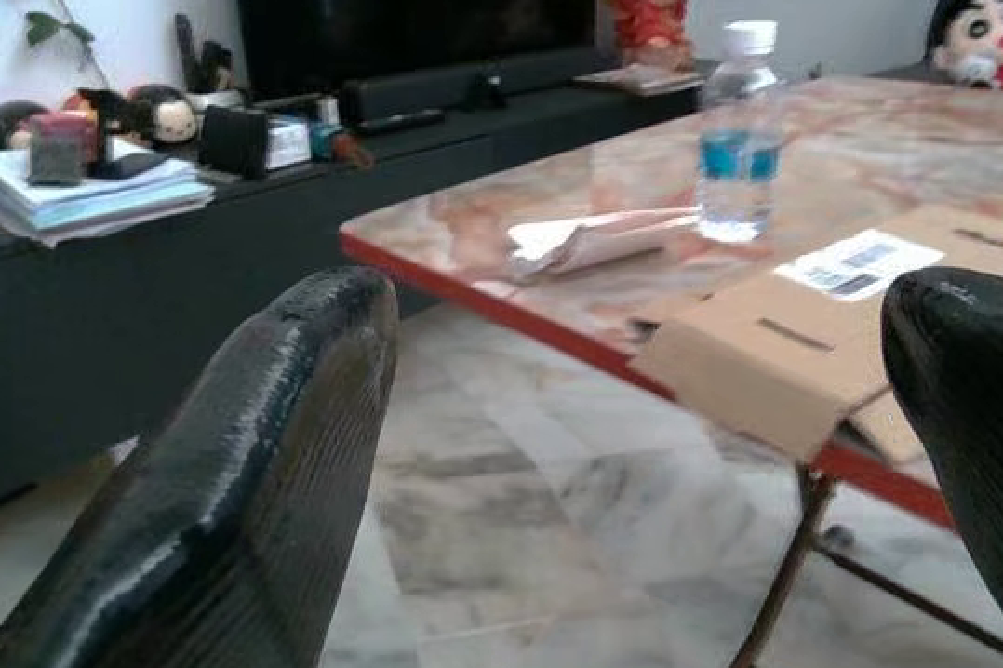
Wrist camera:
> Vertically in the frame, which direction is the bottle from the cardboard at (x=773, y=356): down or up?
Up
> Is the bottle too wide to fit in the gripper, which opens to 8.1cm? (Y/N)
N
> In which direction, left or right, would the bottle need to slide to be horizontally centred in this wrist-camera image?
Left
